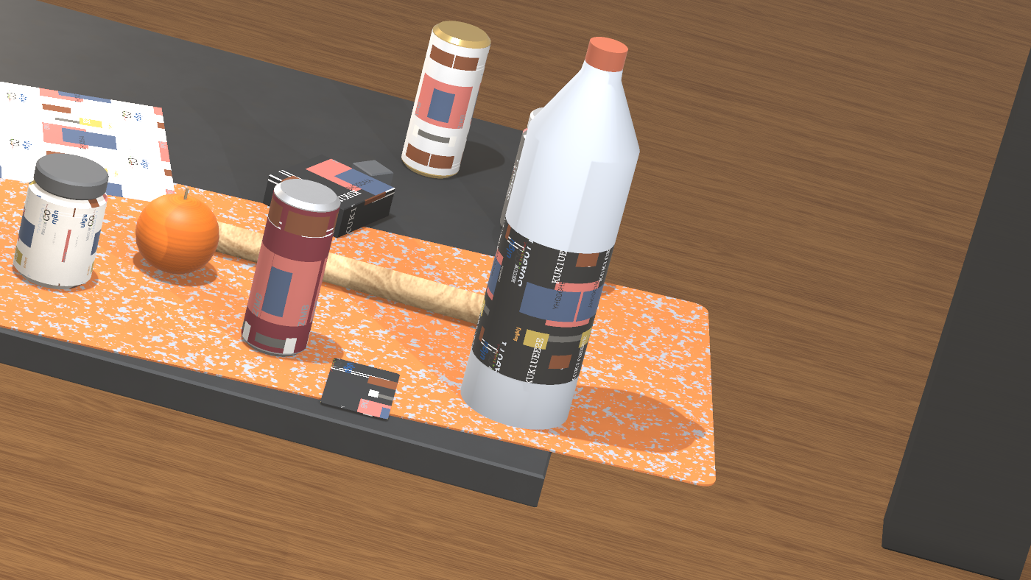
The jar seen at 62,221 is how far from the camera? (in meters) Just the number. 3.03
The point at 599,132 is less than 6.2m from camera, true? Write 1 for yes and 0 for no. 1
distance the jar seen at 62,221 and the point at 544,260
(in meters) Just the number. 0.38
Work out which of the point at 806,2 and the card seen at 360,388 is closer to the camera. card seen at 360,388
Any idea how far the card seen at 360,388 is from the can seen at 445,99? (in meters) Just the number. 0.47
